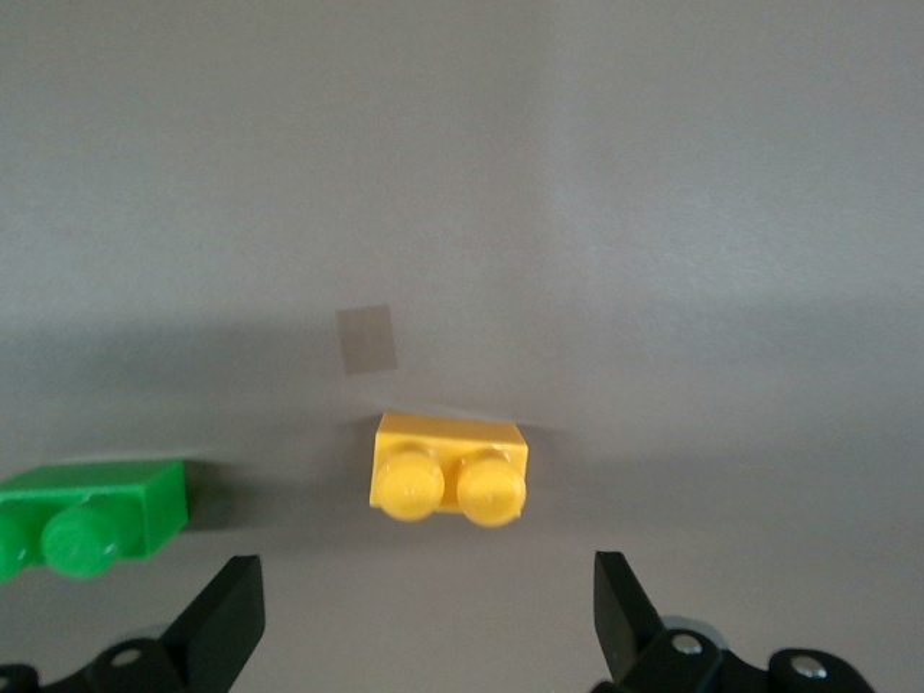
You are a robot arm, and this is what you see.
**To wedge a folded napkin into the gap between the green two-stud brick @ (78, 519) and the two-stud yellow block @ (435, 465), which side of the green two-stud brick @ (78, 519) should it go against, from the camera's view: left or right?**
right

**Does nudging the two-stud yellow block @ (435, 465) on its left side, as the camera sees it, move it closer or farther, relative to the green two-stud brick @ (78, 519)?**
farther

